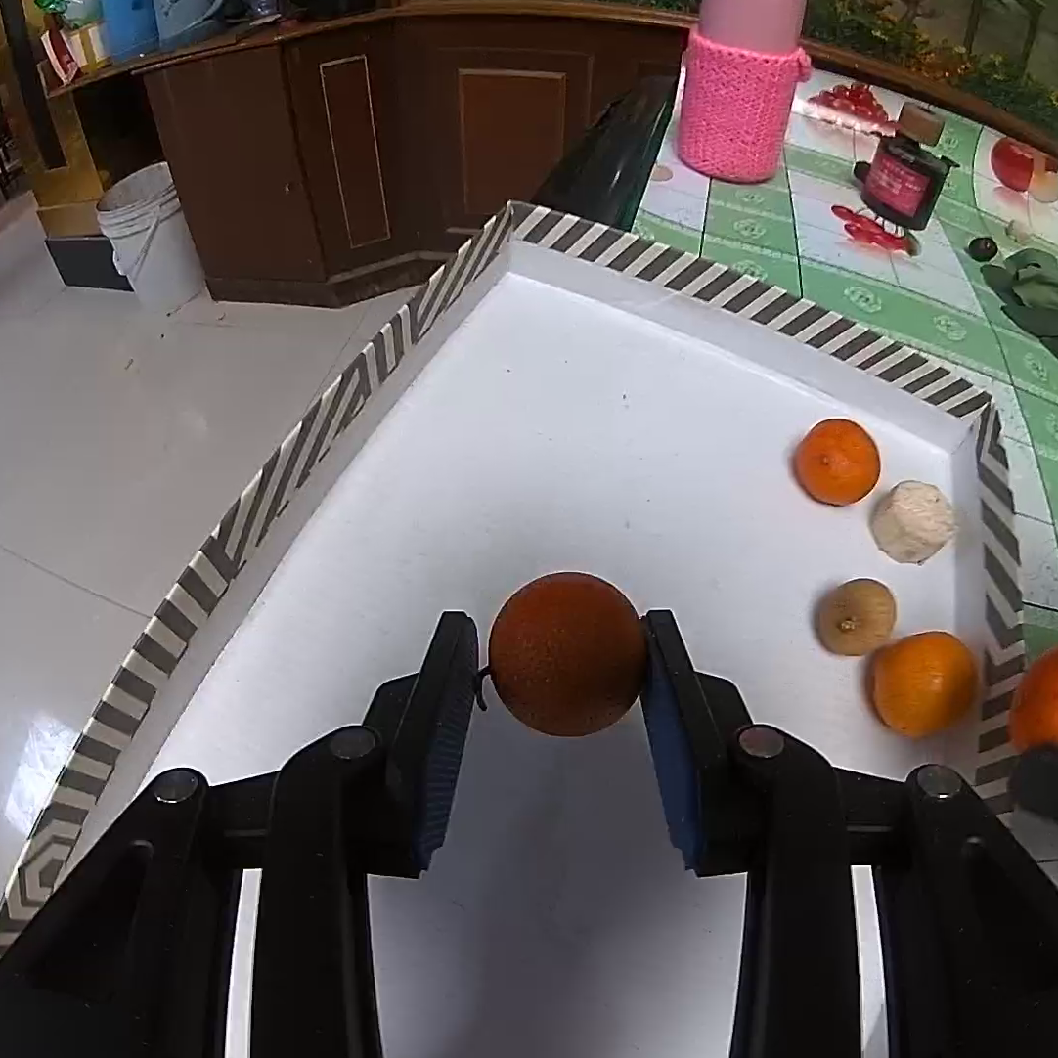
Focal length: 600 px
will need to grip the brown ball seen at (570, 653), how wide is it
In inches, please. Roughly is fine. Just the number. 1
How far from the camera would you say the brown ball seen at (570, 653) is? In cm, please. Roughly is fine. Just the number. 10
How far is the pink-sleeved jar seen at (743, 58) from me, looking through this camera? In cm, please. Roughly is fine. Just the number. 30
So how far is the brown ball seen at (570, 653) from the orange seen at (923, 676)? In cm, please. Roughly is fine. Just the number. 11
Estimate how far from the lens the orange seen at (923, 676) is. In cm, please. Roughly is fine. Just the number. 14
